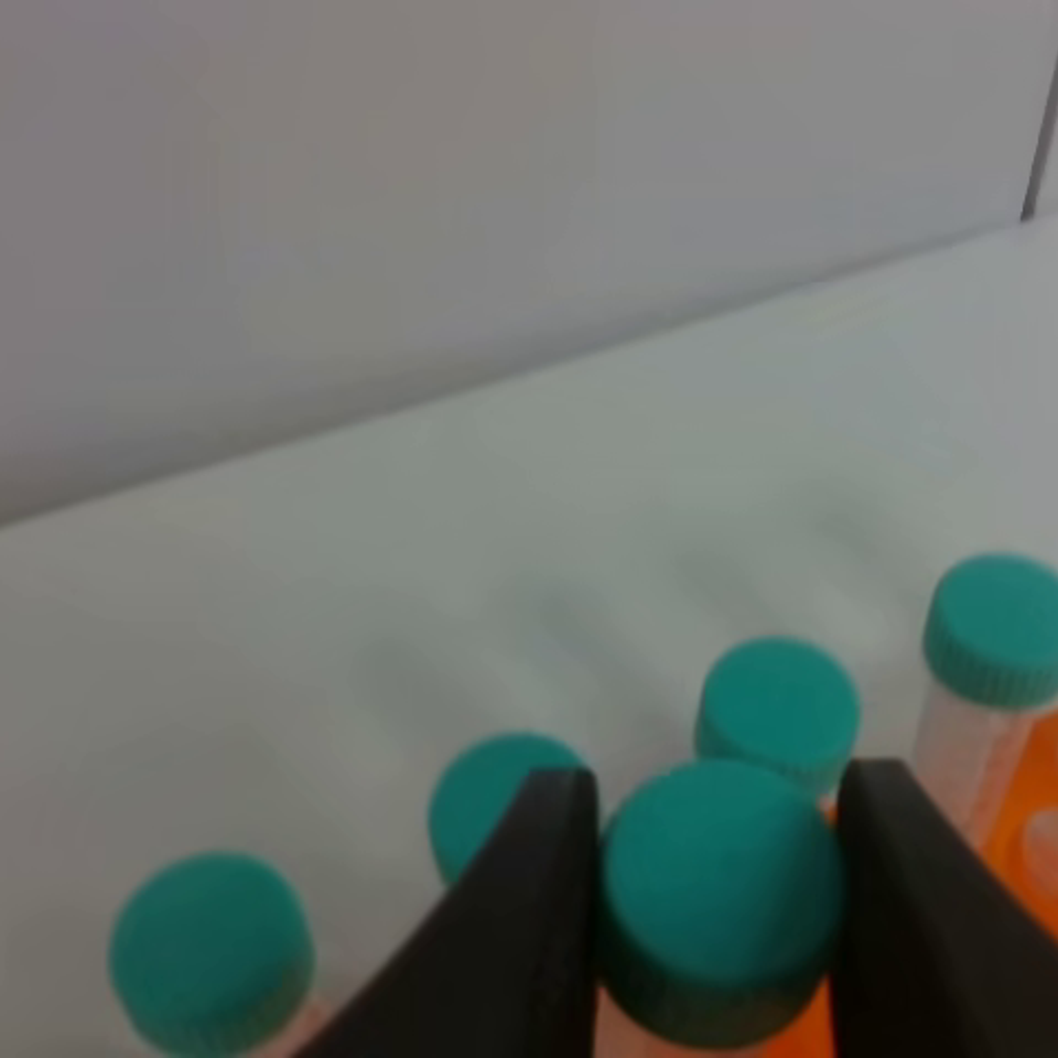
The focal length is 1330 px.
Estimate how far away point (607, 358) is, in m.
0.388
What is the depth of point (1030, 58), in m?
0.408
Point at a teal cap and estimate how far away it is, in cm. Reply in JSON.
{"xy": [721, 860], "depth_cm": 10.7}
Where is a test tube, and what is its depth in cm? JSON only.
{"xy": [781, 706], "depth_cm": 16.0}
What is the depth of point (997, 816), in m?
0.205
